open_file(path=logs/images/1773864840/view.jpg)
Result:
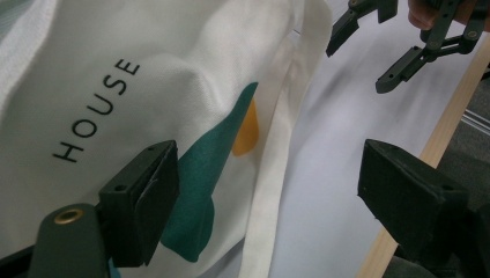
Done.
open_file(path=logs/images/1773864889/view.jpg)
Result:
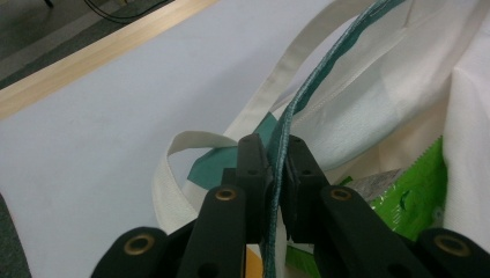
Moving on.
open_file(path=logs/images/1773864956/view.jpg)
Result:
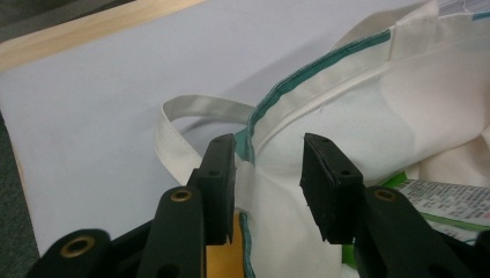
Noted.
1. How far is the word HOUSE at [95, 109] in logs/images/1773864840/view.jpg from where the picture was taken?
10.7 centimeters
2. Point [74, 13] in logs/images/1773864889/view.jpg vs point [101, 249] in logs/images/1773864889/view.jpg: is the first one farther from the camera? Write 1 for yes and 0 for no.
1
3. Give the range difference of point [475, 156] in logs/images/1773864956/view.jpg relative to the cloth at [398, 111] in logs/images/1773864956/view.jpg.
3.6 centimeters
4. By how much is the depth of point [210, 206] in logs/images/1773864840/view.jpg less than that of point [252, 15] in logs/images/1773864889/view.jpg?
19.4 centimeters
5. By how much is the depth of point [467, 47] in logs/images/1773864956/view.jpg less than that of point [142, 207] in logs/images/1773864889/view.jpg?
6.2 centimeters
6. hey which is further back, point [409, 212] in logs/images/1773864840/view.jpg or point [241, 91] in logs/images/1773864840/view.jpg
point [241, 91] in logs/images/1773864840/view.jpg
